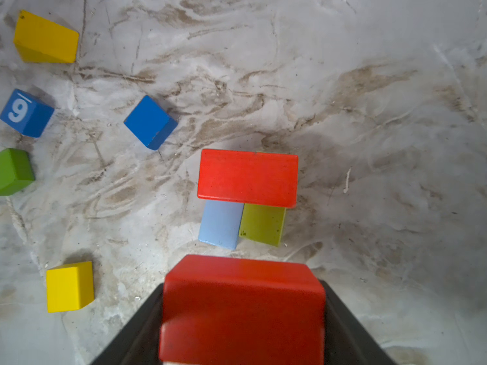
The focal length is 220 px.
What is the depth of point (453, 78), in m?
0.163
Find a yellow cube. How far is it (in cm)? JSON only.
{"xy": [69, 279], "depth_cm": 17.0}
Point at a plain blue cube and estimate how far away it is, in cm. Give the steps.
Location: (150, 122)
Edge pixels: (137, 137), (163, 110)
Span in the image = sqrt((163 - 137)^2 + (137 - 110)^2) = 37 px
Physical span: about 2.9 cm
Depth = focal length * physical span / span in the image = 220 * 2.9 / 37 = 17.2 cm
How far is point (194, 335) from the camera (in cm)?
8.0
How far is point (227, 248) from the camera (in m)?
0.159
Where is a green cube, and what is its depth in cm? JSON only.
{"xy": [7, 169], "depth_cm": 18.8}
